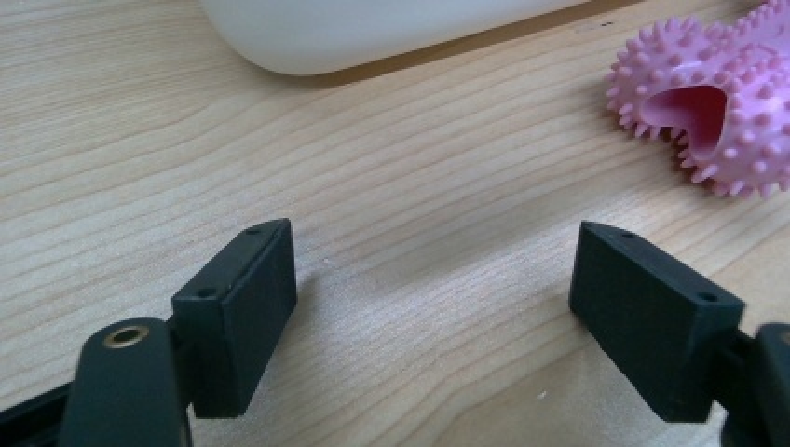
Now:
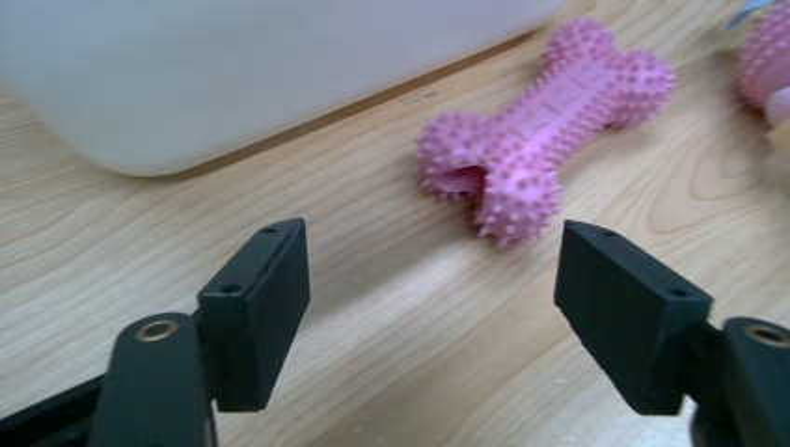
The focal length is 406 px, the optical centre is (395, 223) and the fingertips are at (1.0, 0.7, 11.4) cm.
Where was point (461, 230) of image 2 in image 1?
[660, 174]
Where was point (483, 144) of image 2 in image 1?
[721, 59]
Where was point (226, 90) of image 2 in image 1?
out of view
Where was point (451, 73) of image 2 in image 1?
[631, 3]
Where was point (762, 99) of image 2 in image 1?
out of view
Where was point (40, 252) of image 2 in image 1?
[171, 145]
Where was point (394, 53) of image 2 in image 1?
out of view
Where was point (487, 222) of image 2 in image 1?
[722, 157]
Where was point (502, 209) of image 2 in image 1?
[755, 138]
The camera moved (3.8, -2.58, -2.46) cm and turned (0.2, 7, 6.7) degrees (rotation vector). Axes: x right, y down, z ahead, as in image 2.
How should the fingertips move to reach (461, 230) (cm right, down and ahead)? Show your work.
Match in image 1: (660, 174)
Lens distortion: small
With the camera's turn undone = (660, 174) rotated by (-0.2, -7, -6.7) degrees = (587, 153)
Shift in x = 587 − 461 = 126 px
Pixels from centre = 587 − 395 = 192 px
Depth = (focal length × move right − pixels from centre × move ahead) / shift = (406 × 3.8 − 192 × (-2.46)) / 126 = (1542.8 − (-472.32)) / 126 = 2015.12 / 126 = 16.0 cm
Right of the camera = (x − centre x) × depth / focal length = (461 − 395) × 16.0 / 406 = 2.6 cm
Down from the camera = (y − centre y) × depth / focal length = (230 − 223) × 16.0 / 406 = 0.3 cm
Offset = (right, down, depth) − fingertips = (2.6, 0.3, 16.0) − (1.0, 0.7, 11.4) = (1.6, -0.4, 4.6) cm
Would the fingertips close on that exact spot? no
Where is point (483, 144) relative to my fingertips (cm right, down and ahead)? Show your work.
Match in image 1: (721, 59)
Lens distortion: small
With the camera's turn undone = (721, 59) rotated by (-0.2, -7, -6.7) degrees = (627, 43)
Shift in x = 627 − 483 = 144 px
Pixels from centre = 627 − 395 = 232 px
Depth = (focal length × move right − pixels from centre × move ahead) / shift = (406 × 3.8 − 232 × (-2.46)) / 144 = (1542.8 − (-570.72)) / 144 = 2113.52 / 144 = 14.7 cm
Right of the camera = (x − centre x) × depth / focal length = (483 − 395) × 14.7 / 406 = 3.2 cm
Down from the camera = (y − centre y) × depth / focal length = (144 − 223) × 14.7 / 406 = -2.9 cm
Offset = (right, down, depth) − fingertips = (3.2, -2.9, 14.7) − (1.0, 0.7, 11.4) = (2.2, -3.6, 3.3) cm
Would the fingertips close on that exact spot? no
